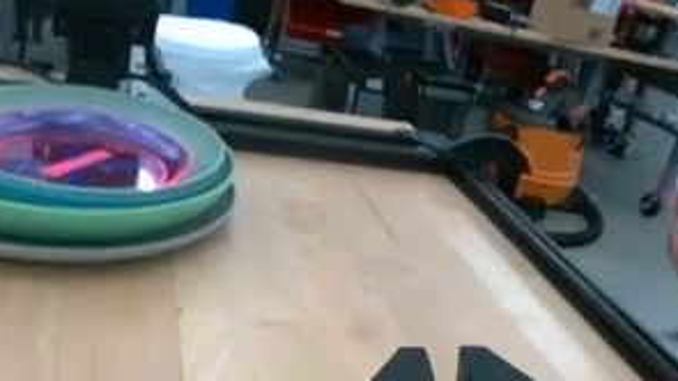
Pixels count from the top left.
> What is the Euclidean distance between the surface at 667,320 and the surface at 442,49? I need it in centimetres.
About 154.5cm.
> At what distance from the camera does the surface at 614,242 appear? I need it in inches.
About 127.5in.
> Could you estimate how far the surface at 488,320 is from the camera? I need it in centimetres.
About 50.8cm.
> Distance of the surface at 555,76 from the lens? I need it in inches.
About 131.9in.
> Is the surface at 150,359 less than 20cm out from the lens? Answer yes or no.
No.
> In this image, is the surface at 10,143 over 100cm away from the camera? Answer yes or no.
No.
